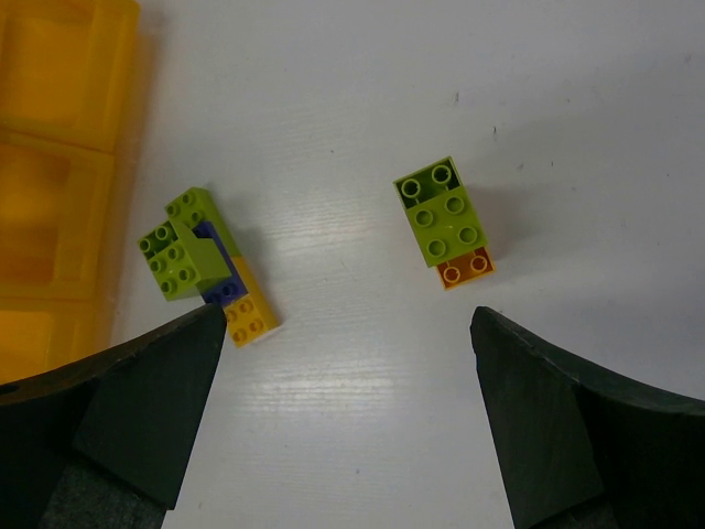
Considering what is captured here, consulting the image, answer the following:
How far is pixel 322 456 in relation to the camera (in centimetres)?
33.2

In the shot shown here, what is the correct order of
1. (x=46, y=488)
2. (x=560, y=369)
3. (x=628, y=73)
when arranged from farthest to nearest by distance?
(x=628, y=73)
(x=560, y=369)
(x=46, y=488)

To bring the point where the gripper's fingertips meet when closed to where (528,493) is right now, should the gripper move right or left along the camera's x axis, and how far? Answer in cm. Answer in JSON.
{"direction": "right", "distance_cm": 4.4}

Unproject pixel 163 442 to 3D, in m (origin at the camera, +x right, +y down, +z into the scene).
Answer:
(-0.050, 0.045, 0.108)

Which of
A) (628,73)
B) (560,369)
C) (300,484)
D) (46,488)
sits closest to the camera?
(46,488)

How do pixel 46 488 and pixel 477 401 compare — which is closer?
pixel 46 488

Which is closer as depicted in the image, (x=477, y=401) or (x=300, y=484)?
(x=477, y=401)

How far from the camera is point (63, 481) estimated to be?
0.072 meters

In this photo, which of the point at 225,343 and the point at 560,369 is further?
the point at 225,343

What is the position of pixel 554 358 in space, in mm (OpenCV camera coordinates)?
(44, 22, 97)

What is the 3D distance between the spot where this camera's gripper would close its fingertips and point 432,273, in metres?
0.168

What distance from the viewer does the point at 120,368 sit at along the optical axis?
0.090m

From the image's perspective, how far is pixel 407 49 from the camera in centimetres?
30.6

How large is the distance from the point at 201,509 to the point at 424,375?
0.227 m

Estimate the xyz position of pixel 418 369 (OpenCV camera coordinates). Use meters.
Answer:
(0.041, 0.077, 0.312)

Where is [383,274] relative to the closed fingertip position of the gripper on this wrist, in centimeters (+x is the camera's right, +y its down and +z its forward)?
(2.2, -0.9, 16.6)

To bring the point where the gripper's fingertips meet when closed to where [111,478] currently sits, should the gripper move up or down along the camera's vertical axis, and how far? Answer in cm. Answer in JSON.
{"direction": "down", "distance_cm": 2.5}

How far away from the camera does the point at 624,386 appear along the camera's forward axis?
8.2 cm

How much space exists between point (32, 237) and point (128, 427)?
1.237ft

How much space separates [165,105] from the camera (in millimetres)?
355

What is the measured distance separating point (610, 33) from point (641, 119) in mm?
59

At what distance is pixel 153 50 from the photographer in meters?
0.356

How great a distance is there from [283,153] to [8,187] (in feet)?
0.764

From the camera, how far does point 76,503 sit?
0.077 m

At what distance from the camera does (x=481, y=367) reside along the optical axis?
0.454 ft

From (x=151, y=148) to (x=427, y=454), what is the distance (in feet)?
1.077

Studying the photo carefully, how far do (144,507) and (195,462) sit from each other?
0.298 metres
